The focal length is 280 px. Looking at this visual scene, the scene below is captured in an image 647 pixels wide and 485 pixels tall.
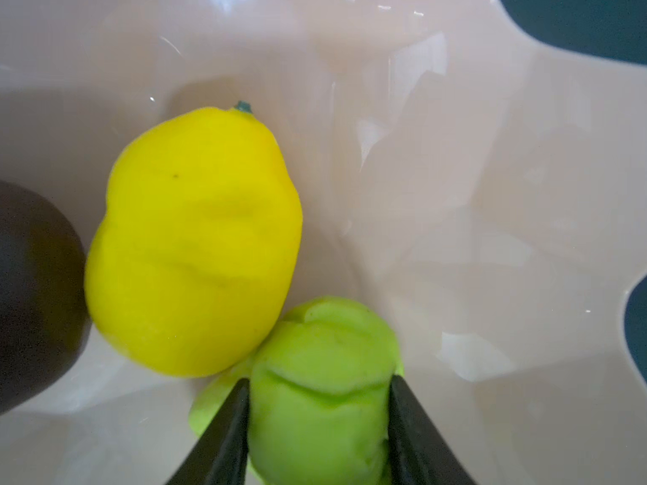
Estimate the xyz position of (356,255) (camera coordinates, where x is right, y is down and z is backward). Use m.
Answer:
(0.014, 0.005, -0.119)

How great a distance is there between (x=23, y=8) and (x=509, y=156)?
5.91 inches

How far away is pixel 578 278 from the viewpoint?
111mm

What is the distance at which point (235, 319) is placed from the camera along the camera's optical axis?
8.0cm

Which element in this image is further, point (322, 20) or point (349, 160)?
point (349, 160)

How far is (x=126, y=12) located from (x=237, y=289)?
0.261 feet

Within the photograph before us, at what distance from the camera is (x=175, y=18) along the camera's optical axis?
8.1cm

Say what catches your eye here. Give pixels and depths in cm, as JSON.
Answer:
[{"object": "green pear", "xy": [323, 342], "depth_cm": 8.7}, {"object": "bowl", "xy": [485, 189], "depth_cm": 10.6}]

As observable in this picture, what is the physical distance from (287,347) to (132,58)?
94 millimetres

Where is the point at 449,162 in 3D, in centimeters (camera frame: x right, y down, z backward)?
(4.5, -2.7, -10.2)

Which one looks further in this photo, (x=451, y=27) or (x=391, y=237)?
(x=391, y=237)

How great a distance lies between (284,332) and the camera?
91 millimetres

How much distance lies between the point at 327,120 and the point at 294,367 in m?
0.076

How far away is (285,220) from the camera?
8.4 centimetres

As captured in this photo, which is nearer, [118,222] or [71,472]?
[118,222]

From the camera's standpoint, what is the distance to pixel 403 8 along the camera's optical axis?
0.277 ft

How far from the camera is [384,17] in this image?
0.085 meters

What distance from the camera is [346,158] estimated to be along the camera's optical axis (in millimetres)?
104
